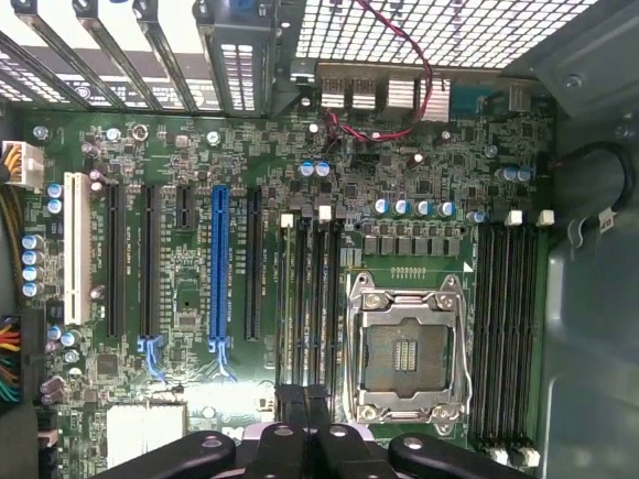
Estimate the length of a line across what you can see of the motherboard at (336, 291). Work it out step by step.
Physical size ≈ 31.5 cm
Edges: (28, 299), (542, 287)
Apparent size = √((542 − 28)² + (299 − 287)²) = 514 px
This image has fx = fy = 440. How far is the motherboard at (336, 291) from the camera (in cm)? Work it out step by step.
Distance = focal length × physical size ÷ apparent size = 440 × 31.5 ÷ 514 = 27.0 cm
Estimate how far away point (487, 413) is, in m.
0.271
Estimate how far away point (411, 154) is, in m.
0.263
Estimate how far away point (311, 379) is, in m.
0.266
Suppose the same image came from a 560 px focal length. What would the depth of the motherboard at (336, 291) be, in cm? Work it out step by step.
Distance = focal length × physical size ÷ apparent size = 560 × 31.5 ÷ 514 = 34.3 cm
